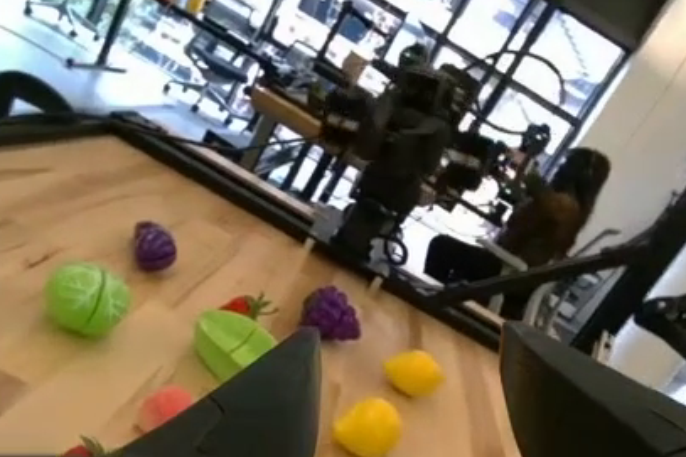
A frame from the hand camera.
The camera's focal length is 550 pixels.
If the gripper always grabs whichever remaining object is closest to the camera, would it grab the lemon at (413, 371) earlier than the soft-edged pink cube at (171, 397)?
no
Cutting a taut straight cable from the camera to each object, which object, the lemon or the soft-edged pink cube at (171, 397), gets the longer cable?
the lemon
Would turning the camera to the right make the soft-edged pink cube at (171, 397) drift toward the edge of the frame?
yes
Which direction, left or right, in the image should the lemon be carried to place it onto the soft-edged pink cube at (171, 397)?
left
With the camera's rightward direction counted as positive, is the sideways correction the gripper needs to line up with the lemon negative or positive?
positive
